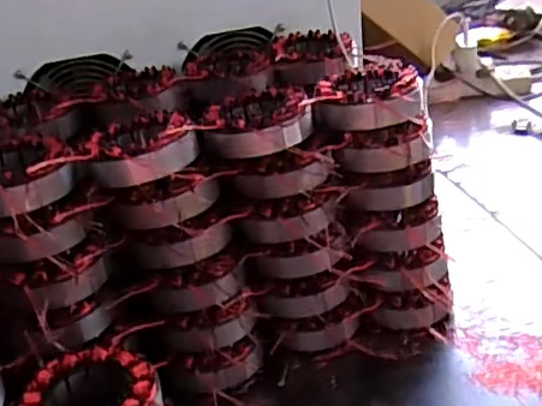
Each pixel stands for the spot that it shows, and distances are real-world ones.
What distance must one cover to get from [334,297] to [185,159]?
177 millimetres

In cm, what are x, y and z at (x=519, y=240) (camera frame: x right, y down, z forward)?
(26.4, 4.0, 73.0)

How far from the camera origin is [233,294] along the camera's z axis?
1.790ft

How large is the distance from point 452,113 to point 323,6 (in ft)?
1.329

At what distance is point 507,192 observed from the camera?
81.9 cm

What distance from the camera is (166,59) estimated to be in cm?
70.0

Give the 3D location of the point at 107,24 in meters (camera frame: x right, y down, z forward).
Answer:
(-0.159, -0.174, 0.674)

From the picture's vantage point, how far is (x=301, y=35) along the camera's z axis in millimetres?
718

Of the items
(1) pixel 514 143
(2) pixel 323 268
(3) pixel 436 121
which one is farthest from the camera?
(3) pixel 436 121

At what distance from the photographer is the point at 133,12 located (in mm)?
680

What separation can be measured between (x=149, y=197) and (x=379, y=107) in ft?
0.619

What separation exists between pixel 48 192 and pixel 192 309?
5.76 inches

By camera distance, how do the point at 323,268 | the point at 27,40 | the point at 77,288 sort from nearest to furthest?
1. the point at 77,288
2. the point at 323,268
3. the point at 27,40

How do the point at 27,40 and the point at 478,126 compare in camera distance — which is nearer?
the point at 27,40

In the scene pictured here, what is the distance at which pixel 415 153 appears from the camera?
1.825 ft

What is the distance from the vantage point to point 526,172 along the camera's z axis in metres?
0.859

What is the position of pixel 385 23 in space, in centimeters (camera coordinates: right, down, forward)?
(18.1, -28.4, 109.1)

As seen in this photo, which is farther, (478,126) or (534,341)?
(478,126)

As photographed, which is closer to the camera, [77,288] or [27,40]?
[77,288]

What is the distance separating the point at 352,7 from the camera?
73.1cm

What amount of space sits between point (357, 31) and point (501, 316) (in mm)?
328

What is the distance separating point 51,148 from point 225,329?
19.7 centimetres

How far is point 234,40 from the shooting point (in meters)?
0.715
